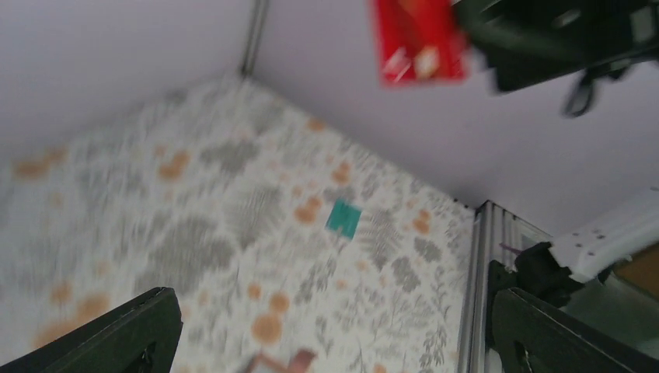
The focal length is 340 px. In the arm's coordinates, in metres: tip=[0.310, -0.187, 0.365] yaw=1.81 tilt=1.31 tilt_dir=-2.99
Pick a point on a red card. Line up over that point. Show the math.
Red card: pixel (420, 35)
Where the gripper would land: below the picture
Gap right in the picture ~ 0.024 m
Gap up in the picture ~ 0.116 m
Picture right, in the arm's axes = (cos(yaw), sin(yaw)) = (cos(1.81), sin(1.81)) = (-0.237, 0.972)
Picture up, in the arm's axes = (-sin(yaw), cos(yaw)) = (-0.972, -0.237)
Move = gap right * picture right + gap up * picture up = 0.024 * (-0.237, 0.972) + 0.116 * (-0.972, -0.237) = (-0.118, -0.004) m
Target = tip + move = (0.310, -0.187) + (-0.118, -0.004) = (0.192, -0.191) m
Length of the move = sqrt((-0.118)**2 + (-0.004)**2) = 0.118 m
Lined up to begin with (within 0.02 m)? 0.118 >= 0.02, so no
